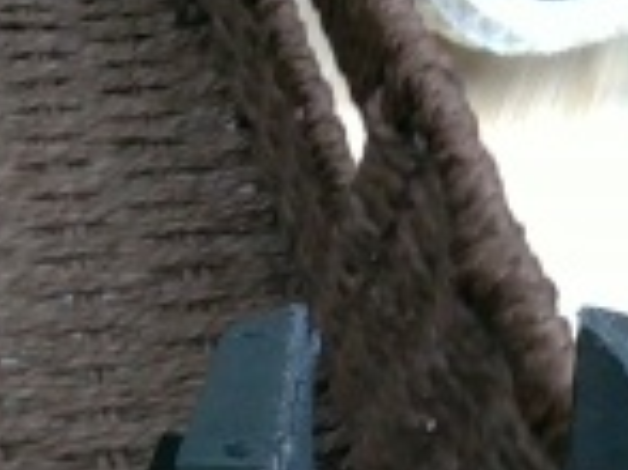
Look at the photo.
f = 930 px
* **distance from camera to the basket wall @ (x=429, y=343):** 166 millimetres.
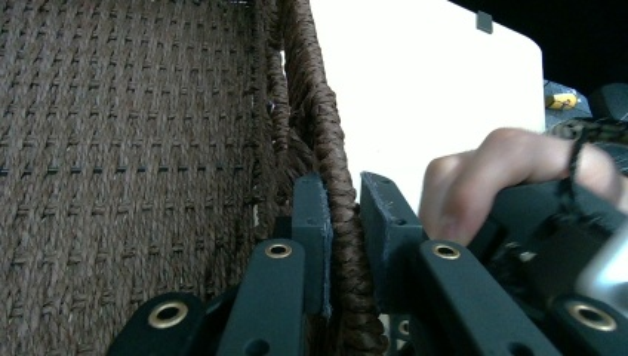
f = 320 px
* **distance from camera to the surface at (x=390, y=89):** 310 millimetres.
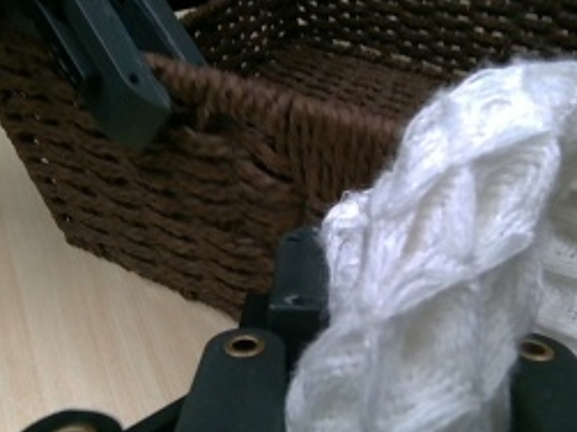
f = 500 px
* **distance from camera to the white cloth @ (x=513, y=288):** 65 millimetres.
